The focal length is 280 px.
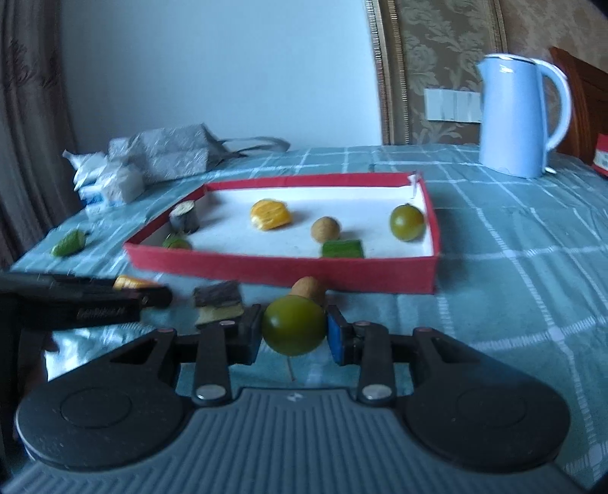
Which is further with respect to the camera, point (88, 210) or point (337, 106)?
point (337, 106)

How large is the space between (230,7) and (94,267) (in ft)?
2.647

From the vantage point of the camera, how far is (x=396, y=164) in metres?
0.488

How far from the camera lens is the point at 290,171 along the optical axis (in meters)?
0.531

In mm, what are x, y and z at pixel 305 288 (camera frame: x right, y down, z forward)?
(8, 32, 194)

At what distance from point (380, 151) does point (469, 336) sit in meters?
0.525

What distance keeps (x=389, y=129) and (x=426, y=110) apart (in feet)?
0.402

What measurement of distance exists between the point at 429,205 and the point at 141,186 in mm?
598

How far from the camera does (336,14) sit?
591 millimetres

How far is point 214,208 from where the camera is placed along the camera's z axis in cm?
41.5

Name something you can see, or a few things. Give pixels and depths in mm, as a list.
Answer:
- olive-green fruit [293, 324]: 119 mm

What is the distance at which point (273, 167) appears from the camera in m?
0.577

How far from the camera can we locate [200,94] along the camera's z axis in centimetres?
78.0

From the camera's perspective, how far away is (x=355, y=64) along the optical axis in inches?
25.89

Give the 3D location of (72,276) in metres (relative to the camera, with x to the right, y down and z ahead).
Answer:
(-0.207, 0.032, 0.204)

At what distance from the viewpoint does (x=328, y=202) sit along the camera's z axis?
36.2 centimetres

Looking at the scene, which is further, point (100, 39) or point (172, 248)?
point (100, 39)

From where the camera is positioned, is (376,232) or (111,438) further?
(376,232)
